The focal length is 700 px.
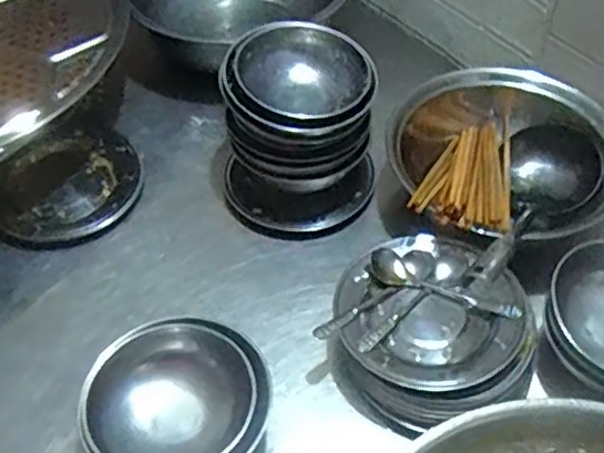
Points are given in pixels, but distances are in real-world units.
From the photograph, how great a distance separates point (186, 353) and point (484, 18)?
0.589 m

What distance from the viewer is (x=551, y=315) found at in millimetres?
669

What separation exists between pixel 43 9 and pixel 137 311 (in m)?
0.443

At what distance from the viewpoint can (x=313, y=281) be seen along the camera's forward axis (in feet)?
2.558

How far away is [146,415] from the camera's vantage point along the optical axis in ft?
2.083

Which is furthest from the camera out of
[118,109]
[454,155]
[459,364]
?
[118,109]

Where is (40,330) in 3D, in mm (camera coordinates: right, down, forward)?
(-278, 111, 758)

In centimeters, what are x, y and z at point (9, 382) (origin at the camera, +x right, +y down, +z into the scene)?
(-29.6, 15.8, 72.2)

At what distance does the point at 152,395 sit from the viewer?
25.33 inches

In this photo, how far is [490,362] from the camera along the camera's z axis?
0.644 meters

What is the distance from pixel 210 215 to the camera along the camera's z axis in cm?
83.6

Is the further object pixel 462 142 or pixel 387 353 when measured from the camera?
pixel 462 142

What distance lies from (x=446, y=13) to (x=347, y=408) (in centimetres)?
57.9

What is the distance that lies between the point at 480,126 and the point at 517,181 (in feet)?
0.295

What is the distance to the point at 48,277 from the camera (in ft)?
2.620

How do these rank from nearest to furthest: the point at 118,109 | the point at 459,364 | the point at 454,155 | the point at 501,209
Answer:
the point at 459,364 < the point at 501,209 < the point at 454,155 < the point at 118,109

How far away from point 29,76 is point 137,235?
0.220 m

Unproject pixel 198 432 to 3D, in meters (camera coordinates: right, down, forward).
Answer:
(-0.091, 0.183, 0.627)

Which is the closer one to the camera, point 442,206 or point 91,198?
point 442,206

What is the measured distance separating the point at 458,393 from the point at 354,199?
11.58 inches

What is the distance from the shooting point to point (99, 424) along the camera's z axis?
63.0 cm

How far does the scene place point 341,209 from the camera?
0.838m

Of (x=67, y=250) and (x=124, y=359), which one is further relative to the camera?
(x=67, y=250)
